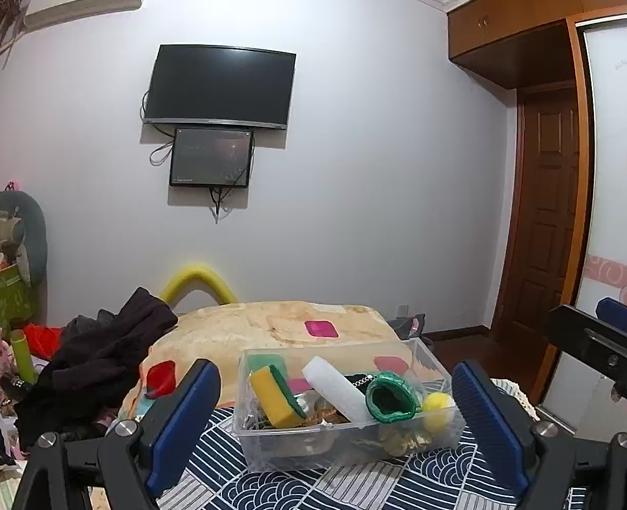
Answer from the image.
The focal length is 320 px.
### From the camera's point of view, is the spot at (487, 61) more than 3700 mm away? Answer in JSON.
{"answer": false}

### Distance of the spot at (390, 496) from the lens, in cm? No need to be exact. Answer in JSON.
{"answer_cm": 25}

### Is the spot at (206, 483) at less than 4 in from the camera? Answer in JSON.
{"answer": false}

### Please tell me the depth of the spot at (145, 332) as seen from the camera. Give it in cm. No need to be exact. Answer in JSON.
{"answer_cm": 77}

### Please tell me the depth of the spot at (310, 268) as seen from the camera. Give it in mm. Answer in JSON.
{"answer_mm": 1750}

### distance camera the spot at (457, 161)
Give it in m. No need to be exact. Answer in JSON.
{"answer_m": 1.90}

